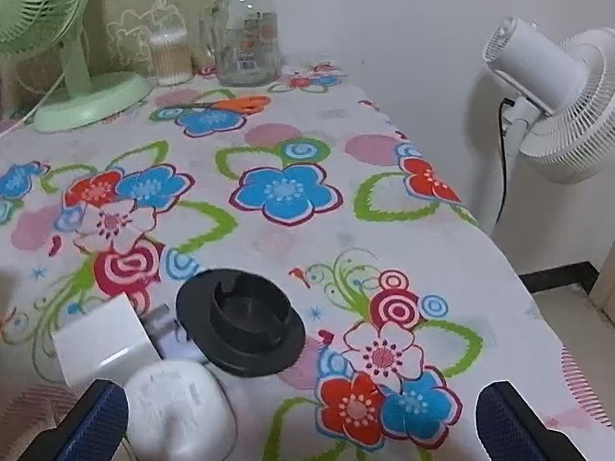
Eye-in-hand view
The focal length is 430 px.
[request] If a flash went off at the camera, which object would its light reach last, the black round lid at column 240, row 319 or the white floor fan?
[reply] the white floor fan
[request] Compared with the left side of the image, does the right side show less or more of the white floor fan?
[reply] more
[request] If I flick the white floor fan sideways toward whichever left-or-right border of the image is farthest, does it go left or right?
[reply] left
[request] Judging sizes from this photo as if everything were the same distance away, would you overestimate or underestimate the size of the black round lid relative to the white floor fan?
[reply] overestimate
